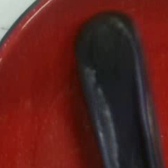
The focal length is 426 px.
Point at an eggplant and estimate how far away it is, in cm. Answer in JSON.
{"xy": [121, 119], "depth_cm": 24.1}
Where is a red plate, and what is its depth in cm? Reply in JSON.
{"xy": [26, 155], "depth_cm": 25.5}
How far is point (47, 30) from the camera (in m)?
0.252
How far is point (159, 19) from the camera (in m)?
0.261
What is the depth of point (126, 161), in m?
0.236
